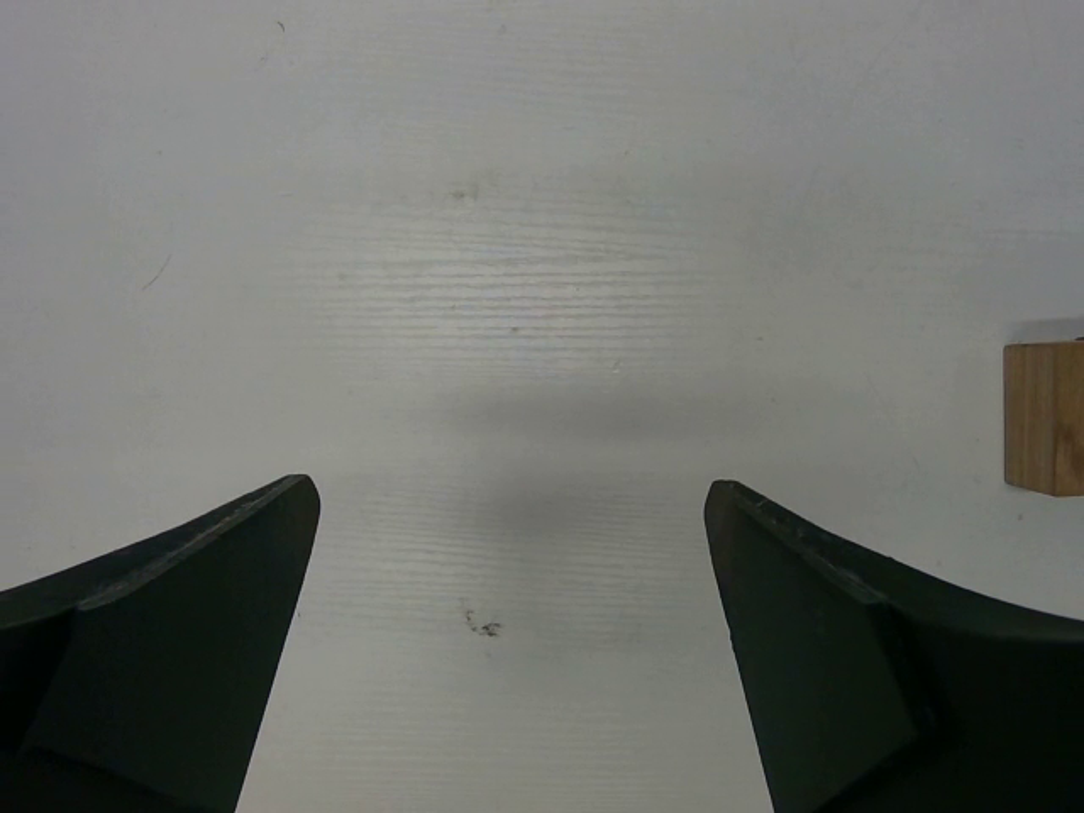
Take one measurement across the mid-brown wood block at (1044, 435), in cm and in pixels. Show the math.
Actual size ≈ 5.7 cm
Edge pixels: (1044, 344), (1044, 492)
Size in the image = 492 - 344 = 148 px
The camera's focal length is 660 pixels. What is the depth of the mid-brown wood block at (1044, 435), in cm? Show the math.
Distance = focal length * actual size / size in the image = 660 * 5.7 / 148 = 25.4 cm
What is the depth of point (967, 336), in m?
0.274
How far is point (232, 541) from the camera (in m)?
0.110
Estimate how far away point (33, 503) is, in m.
0.290
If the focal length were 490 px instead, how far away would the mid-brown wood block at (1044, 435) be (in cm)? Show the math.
Distance = focal length * actual size / size in the image = 490 * 5.7 / 148 = 18.9 cm
